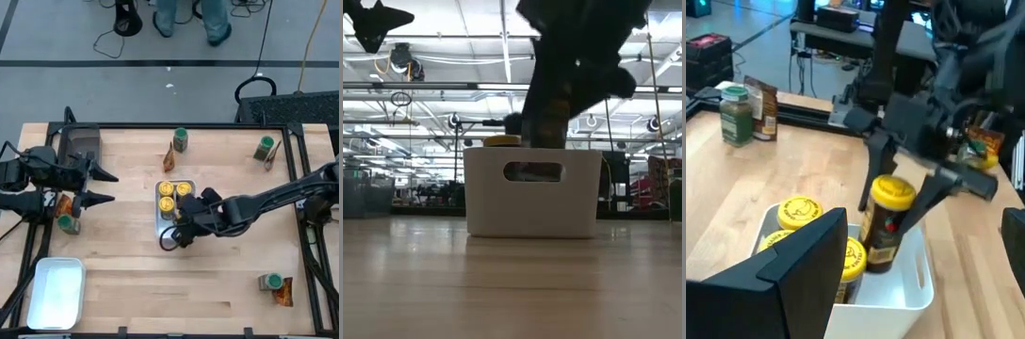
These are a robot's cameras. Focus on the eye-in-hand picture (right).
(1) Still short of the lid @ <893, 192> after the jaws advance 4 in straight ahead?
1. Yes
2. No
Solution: 1
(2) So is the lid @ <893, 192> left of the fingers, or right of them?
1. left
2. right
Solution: 1
